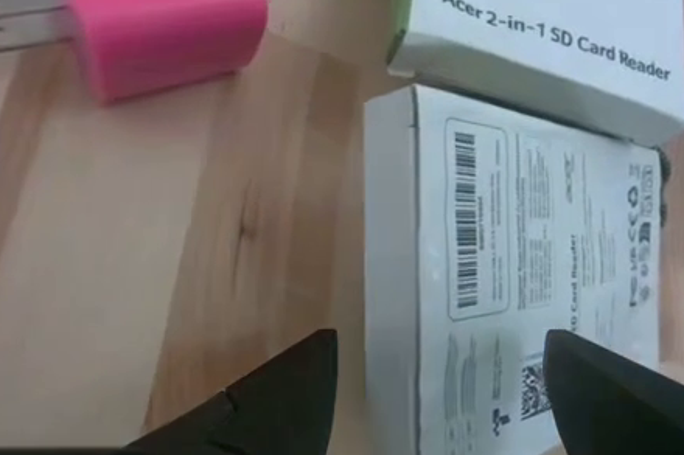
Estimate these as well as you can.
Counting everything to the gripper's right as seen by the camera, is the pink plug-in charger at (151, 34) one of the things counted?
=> no
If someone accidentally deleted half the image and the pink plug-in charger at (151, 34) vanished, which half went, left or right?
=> left
